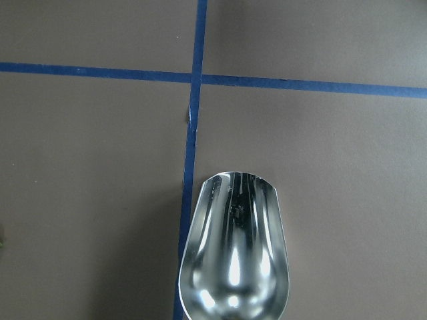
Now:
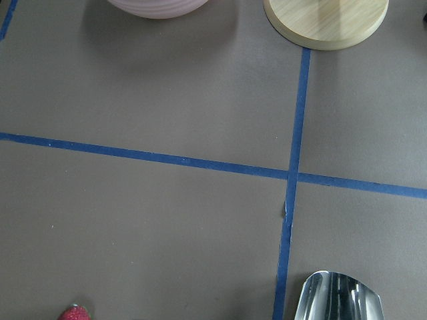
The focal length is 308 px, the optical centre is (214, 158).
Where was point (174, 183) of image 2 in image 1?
[71, 96]
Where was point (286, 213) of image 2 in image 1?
[190, 117]
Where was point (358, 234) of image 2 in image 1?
[263, 133]
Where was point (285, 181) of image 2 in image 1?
[189, 84]
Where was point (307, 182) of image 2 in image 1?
[211, 84]
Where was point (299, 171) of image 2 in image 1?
[202, 72]
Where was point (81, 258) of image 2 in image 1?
out of view
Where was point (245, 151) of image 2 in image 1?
[145, 55]
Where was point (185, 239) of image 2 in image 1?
[88, 153]
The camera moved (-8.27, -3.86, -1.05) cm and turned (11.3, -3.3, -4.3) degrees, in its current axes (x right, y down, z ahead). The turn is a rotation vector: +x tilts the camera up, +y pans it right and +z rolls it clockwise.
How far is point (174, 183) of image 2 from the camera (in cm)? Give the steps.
Same point in image 1: (71, 96)
Lens distortion: small
Corrected for the turn = (71, 96) rotated by (-11.3, 3.3, 4.3) degrees = (98, 149)
Shift in x = 98 - 174 = -76 px
Pixels from centre = 98 - 214 = -116 px
Depth = (focal length * move right - pixels from centre * move ahead) / shift = (308 * (-8.27) - (-116) * (-1.05)) / (-76) = (-2547.16 - 121.8) / (-76) = -2668.96 / (-76) = 35.1 cm
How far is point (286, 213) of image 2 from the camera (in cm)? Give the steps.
Same point in image 1: (190, 117)
Lens distortion: small
Corrected for the turn = (190, 117) rotated by (-11.3, 3.3, 4.3) degrees = (209, 177)
Shift in x = 209 - 286 = -77 px
Pixels from centre = 209 - 214 = -5 px
Depth = (focal length * move right - pixels from centre * move ahead) / shift = (308 * (-8.27) - (-5) * (-1.05)) / (-77) = (-2547.16 - 5.25) / (-77) = -2552.41 / (-77) = 33.1 cm
